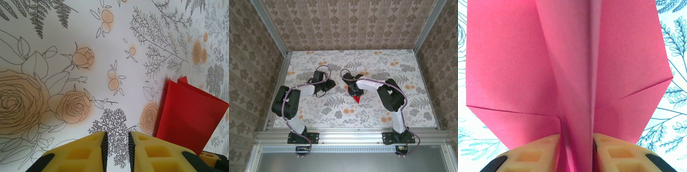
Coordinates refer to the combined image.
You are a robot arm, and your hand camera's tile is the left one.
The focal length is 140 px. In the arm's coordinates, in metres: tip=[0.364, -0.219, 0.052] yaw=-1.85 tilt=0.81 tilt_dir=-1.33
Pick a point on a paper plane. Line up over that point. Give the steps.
Paper plane: pixel (189, 118)
Where the gripper would land: (89, 123)
Offset right in the image ≈ 0.140 m
Offset up in the image ≈ -0.019 m, after correcting for the viewing angle (in raw pixels, the point is above the landing spot)
Image right, in the arm's axes = (cos(yaw), sin(yaw)) = (cos(-1.85), sin(-1.85)) = (-0.276, -0.961)
Image up, in the arm's axes = (-sin(yaw), cos(yaw)) = (0.961, -0.276)
Move = offset right × image right + offset up × image up = 0.140 × (-0.276, -0.961) + (-0.019) × (0.961, -0.276) = (-0.057, -0.129) m
Goal = tip + move = (0.364, -0.219) + (-0.057, -0.129) = (0.307, -0.348) m
Length of the move = √((-0.057)² + (-0.129)²) = 0.141 m
Lined up before moving (within 0.02 m)? 0.141 ≥ 0.02, so no
